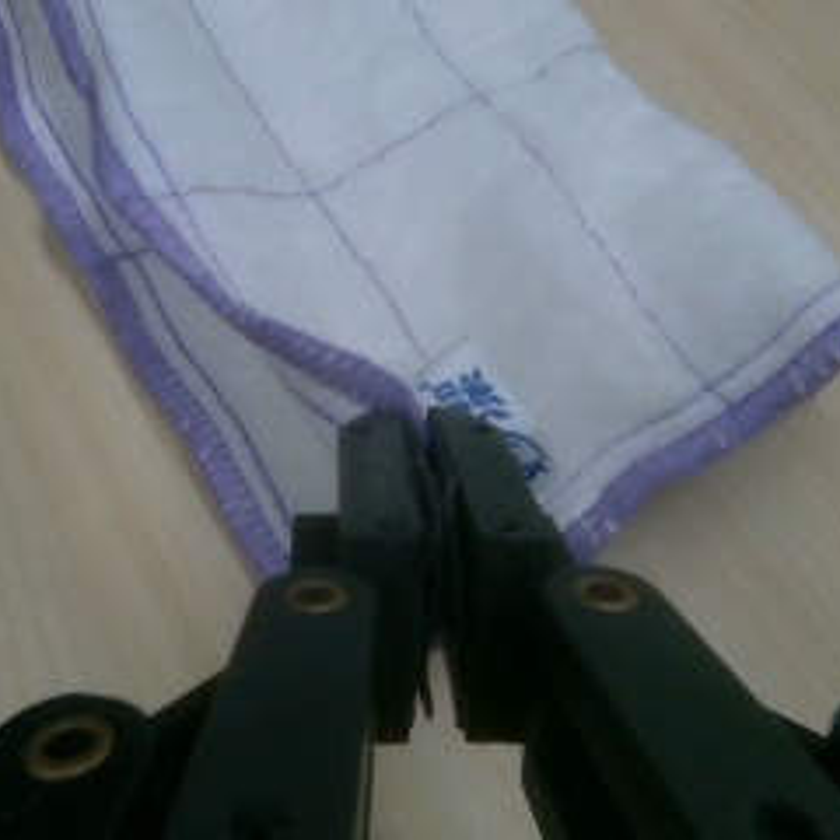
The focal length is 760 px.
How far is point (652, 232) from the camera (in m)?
0.136
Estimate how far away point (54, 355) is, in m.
0.150
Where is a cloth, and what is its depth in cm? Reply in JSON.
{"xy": [390, 215], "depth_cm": 15.6}
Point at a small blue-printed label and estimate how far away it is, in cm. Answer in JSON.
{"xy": [463, 386], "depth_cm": 13.0}
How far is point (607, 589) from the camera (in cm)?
7.1
